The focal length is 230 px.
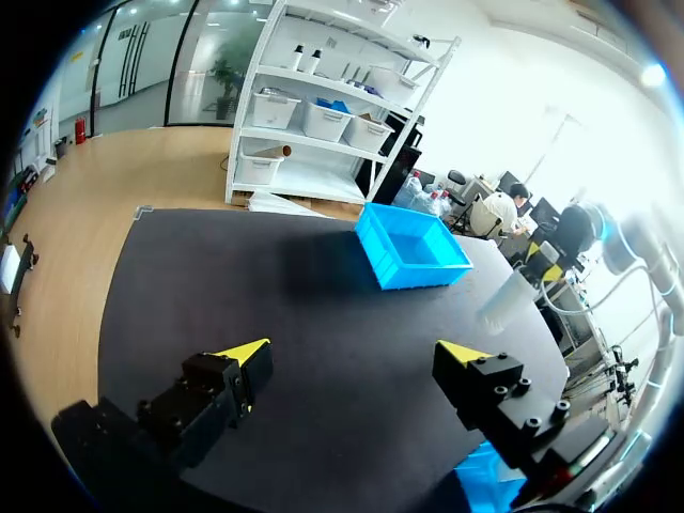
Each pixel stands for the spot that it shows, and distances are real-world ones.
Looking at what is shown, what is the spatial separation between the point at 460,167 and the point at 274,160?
2.003 metres

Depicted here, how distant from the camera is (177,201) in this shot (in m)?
1.235

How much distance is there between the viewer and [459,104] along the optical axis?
1634 millimetres

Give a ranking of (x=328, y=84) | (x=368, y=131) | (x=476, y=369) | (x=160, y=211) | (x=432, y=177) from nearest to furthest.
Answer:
(x=476, y=369) → (x=160, y=211) → (x=328, y=84) → (x=368, y=131) → (x=432, y=177)

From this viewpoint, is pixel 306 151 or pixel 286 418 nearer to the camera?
pixel 286 418

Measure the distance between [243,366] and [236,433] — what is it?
0.186m

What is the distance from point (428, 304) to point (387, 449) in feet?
0.931

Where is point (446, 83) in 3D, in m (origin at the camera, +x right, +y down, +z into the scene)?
(0.875, -1.646, 1.471)

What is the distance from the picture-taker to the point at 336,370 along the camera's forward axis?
0.267 meters

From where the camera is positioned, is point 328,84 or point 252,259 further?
point 328,84

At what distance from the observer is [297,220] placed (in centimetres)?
43.3

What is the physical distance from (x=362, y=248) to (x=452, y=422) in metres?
0.368

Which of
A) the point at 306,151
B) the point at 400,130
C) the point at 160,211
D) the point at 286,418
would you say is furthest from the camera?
the point at 306,151

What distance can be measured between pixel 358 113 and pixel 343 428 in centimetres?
193.8

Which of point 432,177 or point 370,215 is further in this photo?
point 432,177

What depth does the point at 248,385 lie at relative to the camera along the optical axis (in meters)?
0.075

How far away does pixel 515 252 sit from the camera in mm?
1767

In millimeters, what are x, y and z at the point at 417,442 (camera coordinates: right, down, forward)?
(90, 250, 224)

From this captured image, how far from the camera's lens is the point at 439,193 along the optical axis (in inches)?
71.25

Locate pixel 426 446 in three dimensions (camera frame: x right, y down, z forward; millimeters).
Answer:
(105, 261, 223)

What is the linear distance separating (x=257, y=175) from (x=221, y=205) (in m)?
0.344

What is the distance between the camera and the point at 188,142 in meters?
1.724

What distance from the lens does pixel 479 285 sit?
1.838 ft
